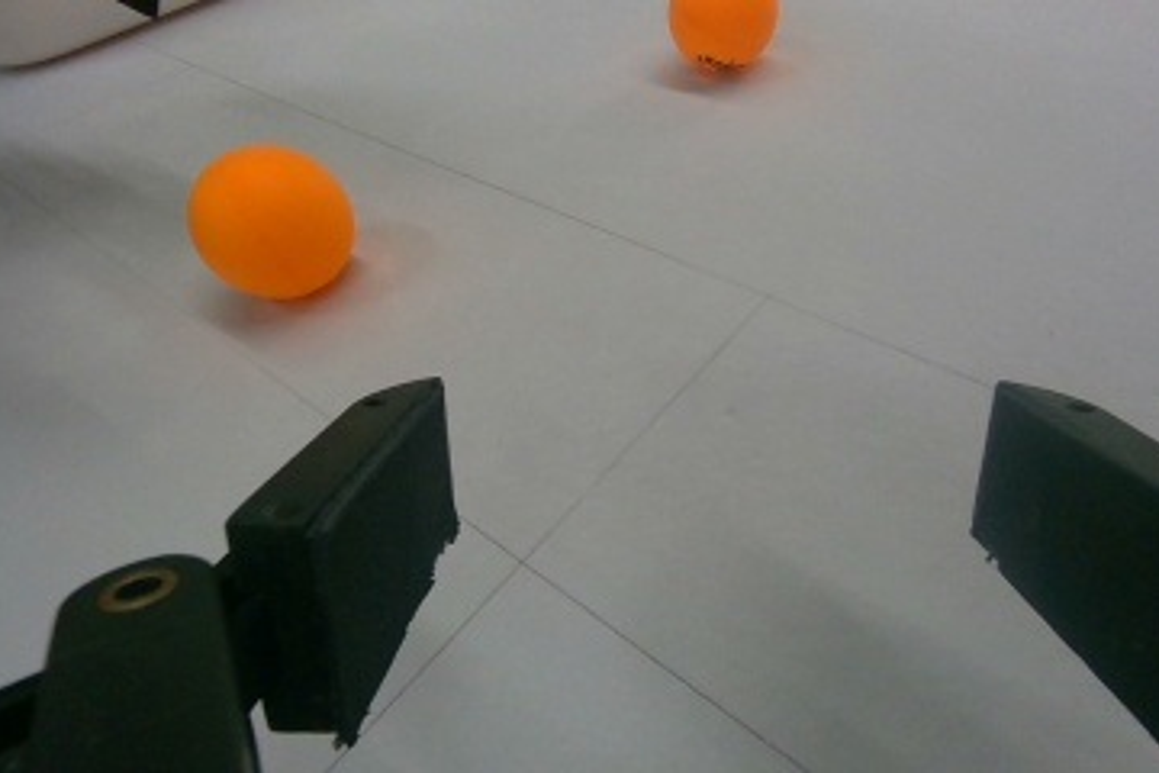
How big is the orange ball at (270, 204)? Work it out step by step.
True size ≈ 3.8 cm
Endpoints: (270, 146), (270, 297)
Size in the image = 297 − 146 = 151 px
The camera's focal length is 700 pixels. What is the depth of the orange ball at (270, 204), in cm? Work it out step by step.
Distance = focal length × true size / size in the image = 700 × 3.8 / 151 = 17.6 cm
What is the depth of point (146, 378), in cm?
18.1
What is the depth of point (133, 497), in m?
0.155
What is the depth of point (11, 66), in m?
0.320
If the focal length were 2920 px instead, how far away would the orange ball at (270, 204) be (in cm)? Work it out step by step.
Distance = focal length × true size / size in the image = 2920 × 3.8 / 151 = 73.5 cm
